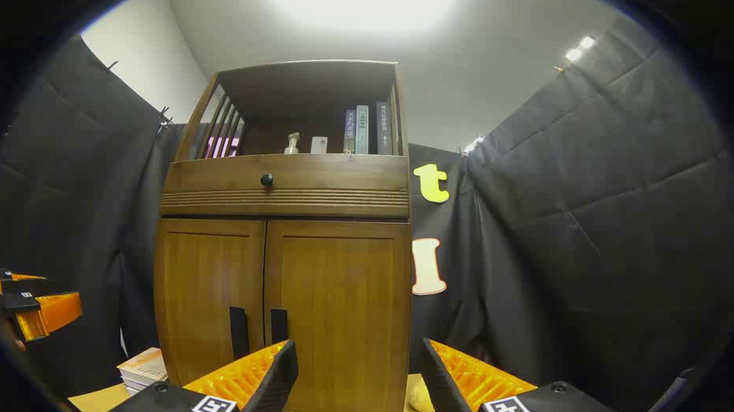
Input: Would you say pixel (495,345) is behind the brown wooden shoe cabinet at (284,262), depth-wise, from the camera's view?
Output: Yes.
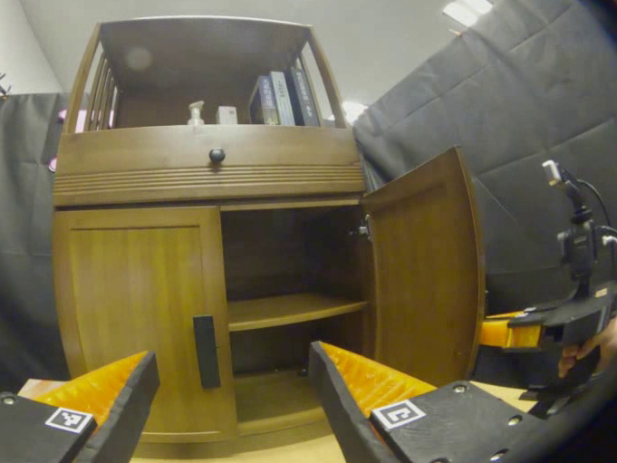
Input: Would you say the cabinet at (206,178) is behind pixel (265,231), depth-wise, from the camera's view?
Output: No.
